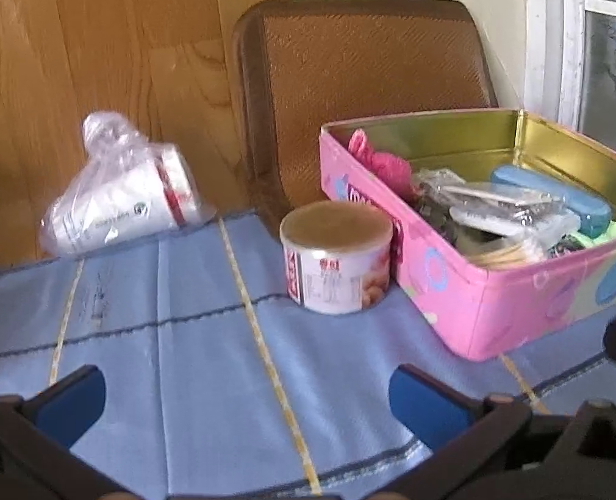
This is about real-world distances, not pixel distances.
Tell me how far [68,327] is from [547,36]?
763 millimetres

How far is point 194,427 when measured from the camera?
249mm

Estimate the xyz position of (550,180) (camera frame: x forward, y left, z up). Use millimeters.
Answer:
(424, -255, 73)

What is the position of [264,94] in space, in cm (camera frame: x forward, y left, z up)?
(48.9, 4.6, 17.4)

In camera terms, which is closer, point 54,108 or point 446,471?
point 446,471

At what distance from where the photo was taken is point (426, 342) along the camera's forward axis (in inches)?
11.80

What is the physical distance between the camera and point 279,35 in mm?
472

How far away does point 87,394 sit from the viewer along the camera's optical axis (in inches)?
4.31

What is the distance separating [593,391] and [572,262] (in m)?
0.09

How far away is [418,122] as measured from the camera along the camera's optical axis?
1.720 feet

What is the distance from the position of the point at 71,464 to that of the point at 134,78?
1.590 ft

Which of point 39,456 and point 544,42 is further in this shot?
point 544,42

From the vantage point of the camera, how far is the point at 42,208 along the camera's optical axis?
47.9 cm

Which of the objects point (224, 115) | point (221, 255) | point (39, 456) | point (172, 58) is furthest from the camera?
point (224, 115)

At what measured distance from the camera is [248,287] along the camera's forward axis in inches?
14.54

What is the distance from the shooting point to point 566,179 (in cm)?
50.2

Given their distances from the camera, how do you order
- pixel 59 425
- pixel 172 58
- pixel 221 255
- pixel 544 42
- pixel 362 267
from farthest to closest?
pixel 544 42, pixel 172 58, pixel 221 255, pixel 362 267, pixel 59 425

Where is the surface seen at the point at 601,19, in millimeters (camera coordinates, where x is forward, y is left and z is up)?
(525, -462, 350)

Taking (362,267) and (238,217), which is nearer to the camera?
(362,267)

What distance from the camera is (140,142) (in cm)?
43.1

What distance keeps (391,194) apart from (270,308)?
0.12 m

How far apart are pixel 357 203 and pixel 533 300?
16.2cm

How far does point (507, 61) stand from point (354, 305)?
0.55 m
